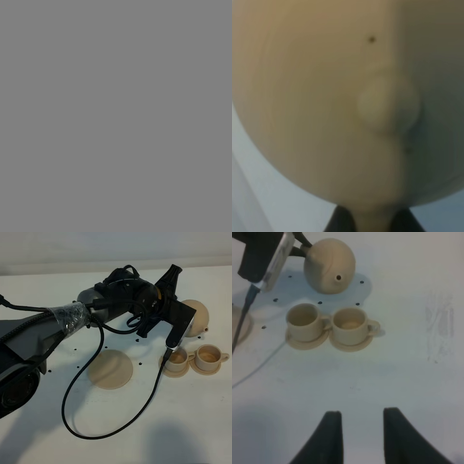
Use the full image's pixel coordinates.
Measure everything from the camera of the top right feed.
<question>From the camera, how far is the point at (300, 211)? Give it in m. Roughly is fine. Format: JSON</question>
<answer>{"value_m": 0.32}</answer>
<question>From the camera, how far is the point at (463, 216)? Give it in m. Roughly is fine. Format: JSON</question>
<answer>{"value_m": 0.25}</answer>
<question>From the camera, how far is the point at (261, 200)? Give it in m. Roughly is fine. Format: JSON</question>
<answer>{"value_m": 0.34}</answer>
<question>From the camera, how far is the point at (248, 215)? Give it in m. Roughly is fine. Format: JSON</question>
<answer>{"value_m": 0.35}</answer>
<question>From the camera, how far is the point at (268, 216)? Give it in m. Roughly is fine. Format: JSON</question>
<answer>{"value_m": 0.34}</answer>
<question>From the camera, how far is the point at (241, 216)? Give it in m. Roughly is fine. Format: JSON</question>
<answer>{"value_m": 0.35}</answer>
